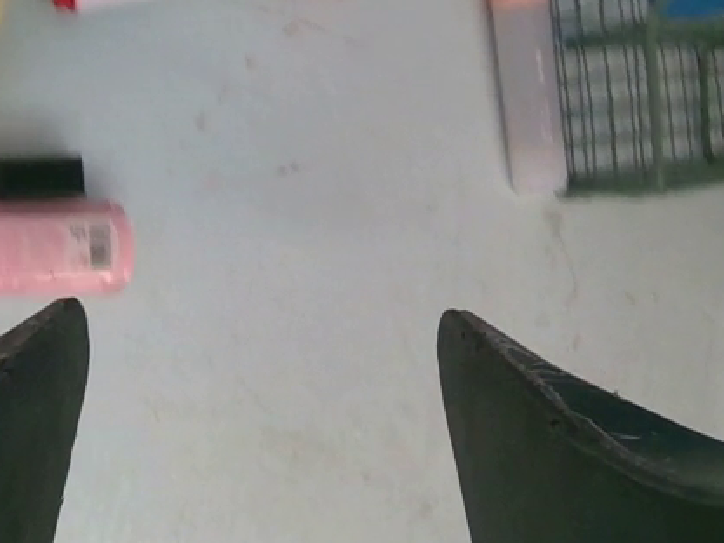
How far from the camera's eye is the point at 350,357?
10.51 inches

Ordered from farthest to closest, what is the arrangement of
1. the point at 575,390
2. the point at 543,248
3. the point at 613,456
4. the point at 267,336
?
the point at 543,248 > the point at 267,336 > the point at 575,390 > the point at 613,456

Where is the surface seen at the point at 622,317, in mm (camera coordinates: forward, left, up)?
(342, -111, -19)

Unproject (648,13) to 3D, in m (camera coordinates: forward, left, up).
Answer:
(0.342, -0.125, 0.114)

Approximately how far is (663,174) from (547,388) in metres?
0.272

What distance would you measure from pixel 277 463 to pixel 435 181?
11.7cm

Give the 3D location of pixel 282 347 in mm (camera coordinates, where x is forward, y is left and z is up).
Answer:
(252, 27, -25)

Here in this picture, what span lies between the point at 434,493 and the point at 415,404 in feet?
0.116

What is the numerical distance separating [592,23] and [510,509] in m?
0.264

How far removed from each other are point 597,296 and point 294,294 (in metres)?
0.146

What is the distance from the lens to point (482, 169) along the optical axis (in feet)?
0.975

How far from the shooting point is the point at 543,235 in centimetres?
31.6

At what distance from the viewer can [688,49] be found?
0.356 m

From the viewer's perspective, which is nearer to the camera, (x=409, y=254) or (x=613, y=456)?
(x=613, y=456)

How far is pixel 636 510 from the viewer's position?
0.244 ft

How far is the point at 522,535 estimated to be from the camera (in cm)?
10.5

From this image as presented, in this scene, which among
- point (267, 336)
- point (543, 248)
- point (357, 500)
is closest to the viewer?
point (267, 336)

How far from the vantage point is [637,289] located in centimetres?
34.7

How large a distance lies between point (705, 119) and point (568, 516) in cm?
32.1

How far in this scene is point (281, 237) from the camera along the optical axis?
250 mm

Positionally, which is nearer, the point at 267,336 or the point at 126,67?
the point at 126,67

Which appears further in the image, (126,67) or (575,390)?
(126,67)

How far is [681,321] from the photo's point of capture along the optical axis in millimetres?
364
